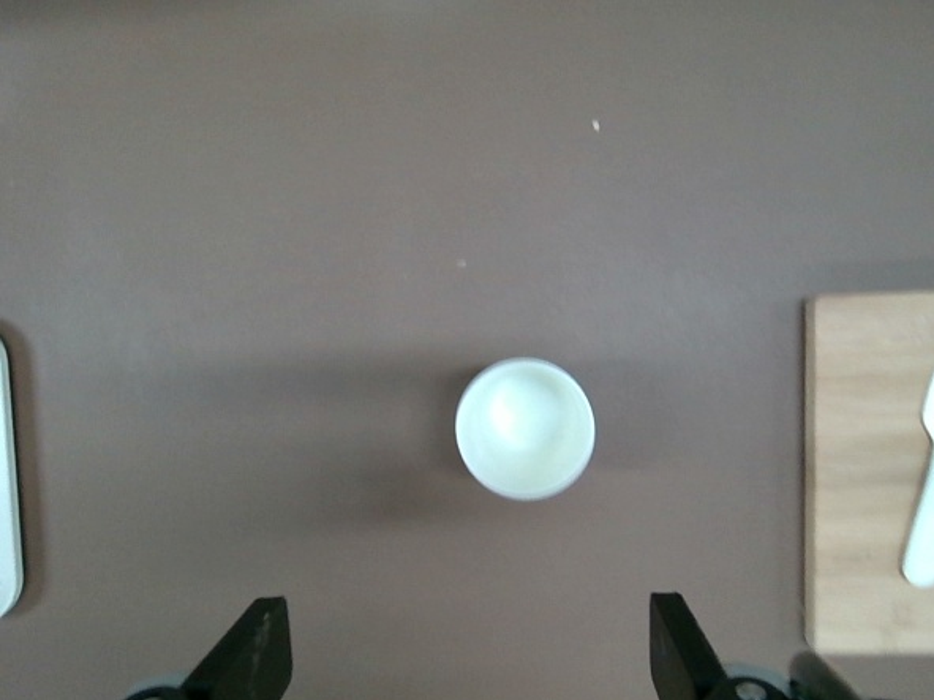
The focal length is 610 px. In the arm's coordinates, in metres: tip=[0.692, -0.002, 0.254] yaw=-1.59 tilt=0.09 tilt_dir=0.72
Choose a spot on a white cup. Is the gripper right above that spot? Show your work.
White cup: pixel (542, 451)
Going straight down, the gripper lands at: (508, 466)
Gap right in the picture ≈ 0.020 m
Gap up in the picture ≈ 0.007 m
Picture right, in the arm's axes = (cos(yaw), sin(yaw)) = (cos(-1.59), sin(-1.59)) = (-0.019, -1.000)
Picture up, in the arm's axes = (-sin(yaw), cos(yaw)) = (1.000, -0.019)
Move = gap right · picture right + gap up · picture up = 0.020 · (-0.019, -1.000) + 0.007 · (1.000, -0.019) = (0.007, -0.020) m
Goal = tip + move = (0.692, -0.002) + (0.007, -0.020) = (0.699, -0.022) m
Distance to move = √(0.007² + (-0.020)²) = 0.021 m
Lined up (within 0.02 m)? 0.021 ≥ 0.02, so no
